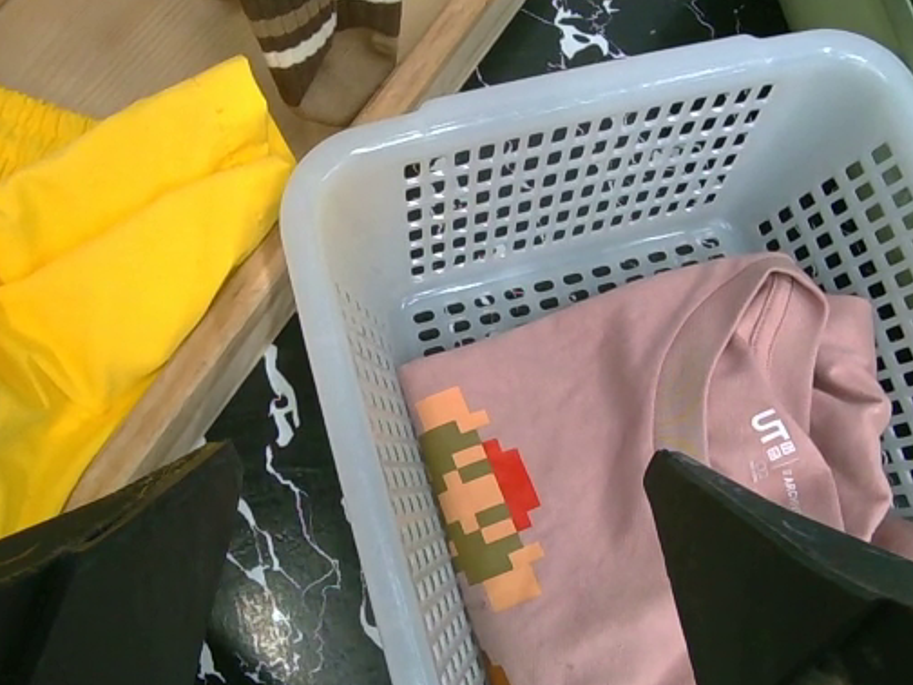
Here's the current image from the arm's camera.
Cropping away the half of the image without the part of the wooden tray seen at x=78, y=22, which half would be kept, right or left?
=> left
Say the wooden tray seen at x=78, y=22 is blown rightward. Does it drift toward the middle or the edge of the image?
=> the middle
